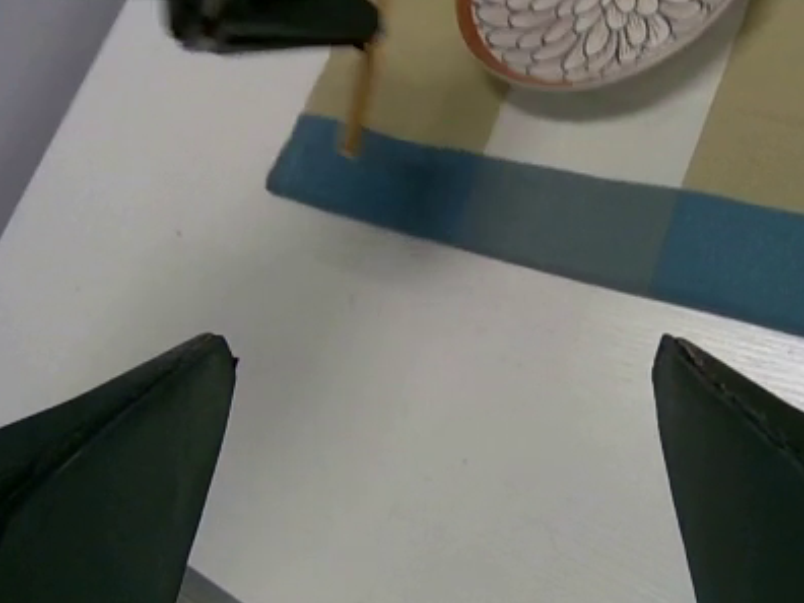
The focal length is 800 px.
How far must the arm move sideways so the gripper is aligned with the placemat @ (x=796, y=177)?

right by 17.5 centimetres

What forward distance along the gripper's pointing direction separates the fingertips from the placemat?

approx. 22.2 centimetres

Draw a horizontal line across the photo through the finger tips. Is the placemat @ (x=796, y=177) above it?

yes

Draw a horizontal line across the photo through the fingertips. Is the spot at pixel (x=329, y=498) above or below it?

below

